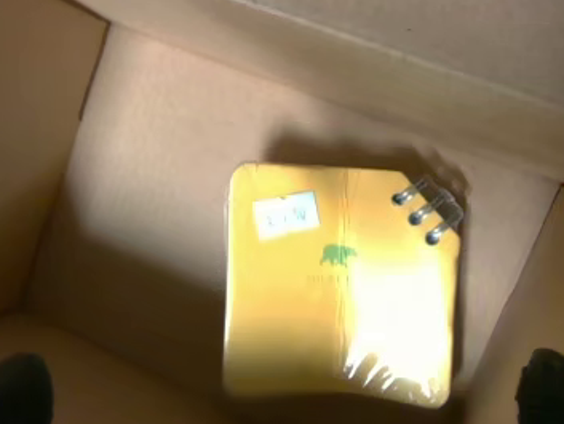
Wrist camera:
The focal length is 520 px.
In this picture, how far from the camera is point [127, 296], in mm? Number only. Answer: 215
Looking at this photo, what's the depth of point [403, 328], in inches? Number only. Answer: 6.7
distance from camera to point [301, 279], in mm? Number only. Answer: 176
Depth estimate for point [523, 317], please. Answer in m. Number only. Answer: 0.164
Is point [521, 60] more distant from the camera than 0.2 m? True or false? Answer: False.
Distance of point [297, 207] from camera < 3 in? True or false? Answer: False.
